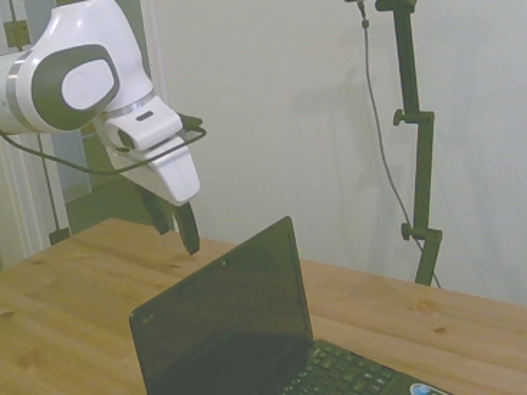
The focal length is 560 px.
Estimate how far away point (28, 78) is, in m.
0.59
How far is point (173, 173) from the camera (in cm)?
66.2
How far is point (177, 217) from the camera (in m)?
0.73
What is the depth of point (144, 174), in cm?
73.0
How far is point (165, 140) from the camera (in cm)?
66.3
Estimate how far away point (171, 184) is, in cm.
66.4
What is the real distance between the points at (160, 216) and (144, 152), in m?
0.19
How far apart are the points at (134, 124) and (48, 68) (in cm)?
12.7
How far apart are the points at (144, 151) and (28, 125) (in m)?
0.13
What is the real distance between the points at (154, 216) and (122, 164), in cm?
9.1
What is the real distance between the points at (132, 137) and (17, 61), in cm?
15.2
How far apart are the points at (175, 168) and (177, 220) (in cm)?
9.6
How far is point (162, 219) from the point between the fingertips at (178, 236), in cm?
4.3
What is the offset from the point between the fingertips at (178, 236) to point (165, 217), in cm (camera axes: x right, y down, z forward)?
-2.0, -2.3, 3.1
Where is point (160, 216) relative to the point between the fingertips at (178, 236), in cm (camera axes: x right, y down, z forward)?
-2.8, -2.6, 2.5
